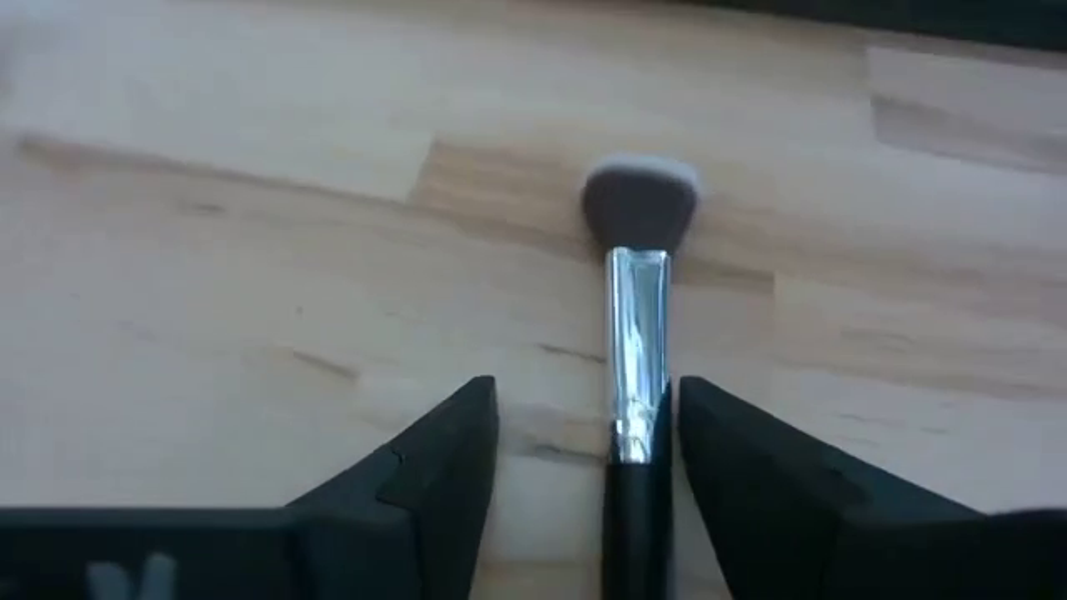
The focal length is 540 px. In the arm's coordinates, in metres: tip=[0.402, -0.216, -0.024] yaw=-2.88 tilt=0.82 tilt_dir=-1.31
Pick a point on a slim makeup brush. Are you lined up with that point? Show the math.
Slim makeup brush: pixel (632, 335)
Going straight down, the gripper lands at: (587, 394)
Gap right in the picture ~ 0.006 m
Gap up in the picture ~ 0.005 m
Picture right, in the arm's axes = (cos(yaw), sin(yaw)) = (cos(-2.88), sin(-2.88)) = (-0.966, -0.259)
Picture up, in the arm's axes = (-sin(yaw), cos(yaw)) = (0.259, -0.966)
Move = gap right * picture right + gap up * picture up = 0.006 * (-0.966, -0.259) + 0.005 * (0.259, -0.966) = (-0.005, -0.006) m
Goal = tip + move = (0.402, -0.216) + (-0.005, -0.006) = (0.397, -0.222) m
Length of the move = sqrt((-0.005)**2 + (-0.006)**2) = 0.008 m
Lined up (within 0.02 m)? 0.008 < 0.02, so yes
